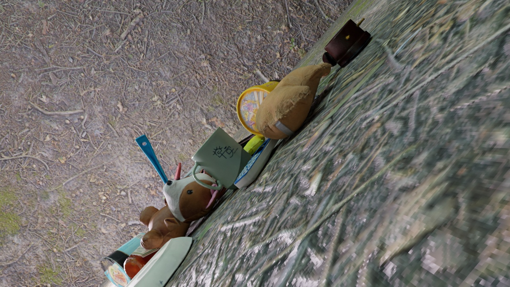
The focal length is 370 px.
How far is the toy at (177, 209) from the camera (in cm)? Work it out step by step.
Edge pixels: (141, 246), (212, 177)
Actual span across the line of sight ≈ 21.1 cm
Span in pixels = sqrt((212 - 141)^2 + (246 - 177)^2) = 99 px
Distance from the camera = focal length * actual span / span in pixels = 370 * 21.1 / 99 = 78.9 cm
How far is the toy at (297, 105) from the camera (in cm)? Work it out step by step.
Edge pixels: (324, 62), (275, 139)
Actual span across the line of sight ≈ 17.1 cm
Span in pixels = sqrt((324 - 275)^2 + (139 - 62)^2) = 91 px
Distance from the camera = focal length * actual span / span in pixels = 370 * 17.1 / 91 = 69.5 cm
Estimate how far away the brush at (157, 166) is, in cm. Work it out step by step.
Edge pixels: (139, 135), (183, 220)
Actual span across the line of sight ≈ 22.6 cm
Span in pixels = sqrt((183 - 139)^2 + (220 - 135)^2) = 96 px
Distance from the camera = focal length * actual span / span in pixels = 370 * 22.6 / 96 = 87.1 cm
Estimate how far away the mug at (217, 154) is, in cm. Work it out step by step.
Edge pixels: (195, 152), (237, 188)
Actual span across the line of sight ≈ 10.7 cm
Span in pixels = sqrt((237 - 195)^2 + (188 - 152)^2) = 55 px
Distance from the camera = focal length * actual span / span in pixels = 370 * 10.7 / 55 = 72.0 cm
